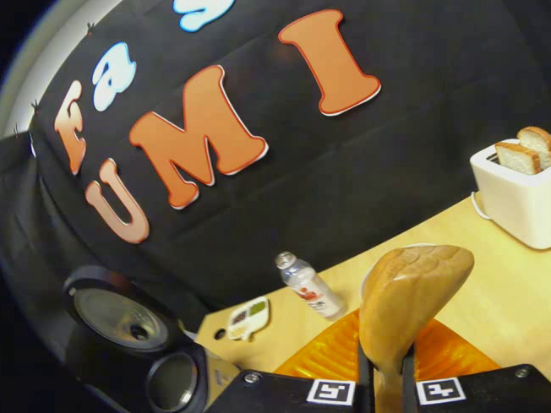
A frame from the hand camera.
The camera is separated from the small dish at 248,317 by 716 mm.
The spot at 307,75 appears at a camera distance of 578 mm.
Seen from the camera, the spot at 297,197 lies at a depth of 705 mm.
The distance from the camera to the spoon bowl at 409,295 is 74 mm.
